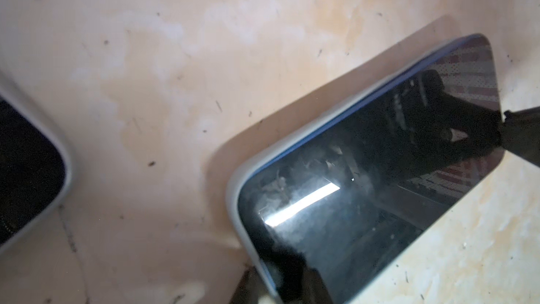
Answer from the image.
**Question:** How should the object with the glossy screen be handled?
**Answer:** Hold it gently by its edges and avoid pressing hard on or scratching the screen.

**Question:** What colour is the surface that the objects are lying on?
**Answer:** Cream or pale beige

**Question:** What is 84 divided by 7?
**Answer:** 12

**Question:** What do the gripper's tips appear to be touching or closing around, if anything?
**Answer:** They appear to be at the edges of the phone-like object, though it isn't clear whether they are gripping it firmly.

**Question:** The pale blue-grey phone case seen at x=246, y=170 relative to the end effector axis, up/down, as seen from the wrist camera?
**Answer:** 4.2 cm up

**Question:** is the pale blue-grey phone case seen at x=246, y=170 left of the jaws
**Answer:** Yes

